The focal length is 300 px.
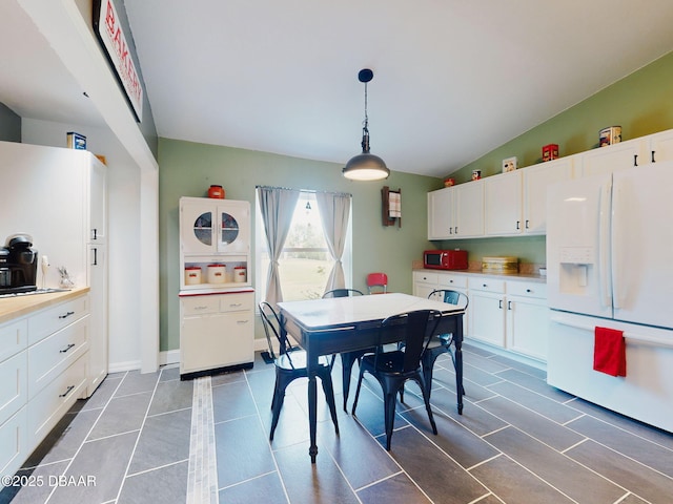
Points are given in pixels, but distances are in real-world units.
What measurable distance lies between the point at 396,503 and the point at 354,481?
25 cm

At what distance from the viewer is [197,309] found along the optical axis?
288cm

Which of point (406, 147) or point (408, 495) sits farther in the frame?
point (406, 147)

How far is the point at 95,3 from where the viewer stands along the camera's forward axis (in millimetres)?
1244

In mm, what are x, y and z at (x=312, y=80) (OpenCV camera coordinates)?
(-207, -1506, 2602)

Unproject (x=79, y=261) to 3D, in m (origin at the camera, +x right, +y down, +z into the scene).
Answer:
(-2.11, 0.08, 2.44)

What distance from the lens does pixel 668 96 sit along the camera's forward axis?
262 centimetres

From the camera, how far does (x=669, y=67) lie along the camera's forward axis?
261 centimetres

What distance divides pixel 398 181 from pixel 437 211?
79cm

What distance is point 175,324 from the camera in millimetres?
3309

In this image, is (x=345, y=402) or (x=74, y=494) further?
(x=345, y=402)

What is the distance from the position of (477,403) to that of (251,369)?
2155 mm

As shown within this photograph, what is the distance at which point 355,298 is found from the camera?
272 centimetres

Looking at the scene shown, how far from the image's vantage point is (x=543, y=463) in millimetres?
1738

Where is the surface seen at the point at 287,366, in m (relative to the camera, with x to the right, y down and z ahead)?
(-0.33, 0.78, 2.00)

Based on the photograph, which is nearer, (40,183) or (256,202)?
(40,183)

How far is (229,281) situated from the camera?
11.0 ft

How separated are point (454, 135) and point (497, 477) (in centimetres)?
344

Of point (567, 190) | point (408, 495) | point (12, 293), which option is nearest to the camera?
point (408, 495)

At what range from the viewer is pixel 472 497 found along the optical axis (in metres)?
1.50

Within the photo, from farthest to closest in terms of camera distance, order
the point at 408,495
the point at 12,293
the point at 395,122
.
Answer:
the point at 395,122, the point at 12,293, the point at 408,495

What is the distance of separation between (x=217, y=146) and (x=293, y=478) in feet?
10.8

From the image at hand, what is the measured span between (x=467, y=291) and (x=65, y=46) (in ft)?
13.3
